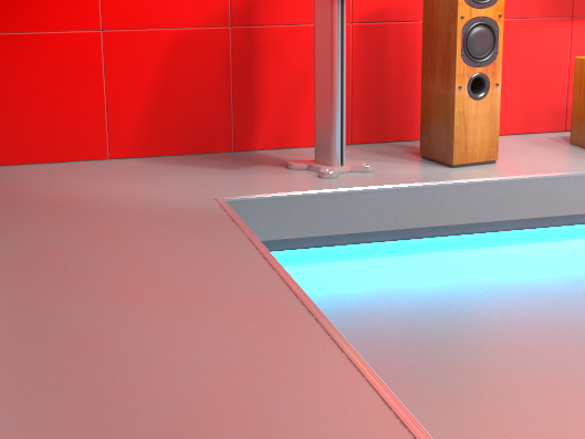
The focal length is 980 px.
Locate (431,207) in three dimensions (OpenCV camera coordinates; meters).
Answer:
(0.48, -0.04, 3.39)

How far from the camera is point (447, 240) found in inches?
142

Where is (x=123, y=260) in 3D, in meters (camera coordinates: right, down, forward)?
(-0.44, 0.11, 2.55)

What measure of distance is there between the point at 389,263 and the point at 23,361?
1.66 meters

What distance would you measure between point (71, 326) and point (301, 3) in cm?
216

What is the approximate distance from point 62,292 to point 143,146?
5.33 feet

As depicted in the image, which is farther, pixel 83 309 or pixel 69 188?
pixel 69 188

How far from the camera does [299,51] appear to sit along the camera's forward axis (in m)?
3.94

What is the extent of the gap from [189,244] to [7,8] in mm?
1475

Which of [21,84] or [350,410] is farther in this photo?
[21,84]

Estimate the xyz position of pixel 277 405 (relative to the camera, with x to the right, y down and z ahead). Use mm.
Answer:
(-27, 324, 1716)

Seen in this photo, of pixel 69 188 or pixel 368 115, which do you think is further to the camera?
pixel 368 115

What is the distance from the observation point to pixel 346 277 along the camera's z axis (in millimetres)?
3197

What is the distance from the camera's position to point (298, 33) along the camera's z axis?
392 cm

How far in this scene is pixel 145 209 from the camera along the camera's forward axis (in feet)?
10.1

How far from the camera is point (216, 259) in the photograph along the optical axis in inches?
100

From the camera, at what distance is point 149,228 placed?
2855mm

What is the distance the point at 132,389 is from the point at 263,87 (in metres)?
2.32

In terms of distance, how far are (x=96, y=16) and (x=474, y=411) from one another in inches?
87.3

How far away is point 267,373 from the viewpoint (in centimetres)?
185

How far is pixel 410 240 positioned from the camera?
3600mm

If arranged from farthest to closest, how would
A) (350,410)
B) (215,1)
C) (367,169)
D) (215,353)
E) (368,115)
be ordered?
(368,115) > (215,1) > (367,169) > (215,353) > (350,410)

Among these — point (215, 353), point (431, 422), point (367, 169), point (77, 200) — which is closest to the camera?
point (215, 353)
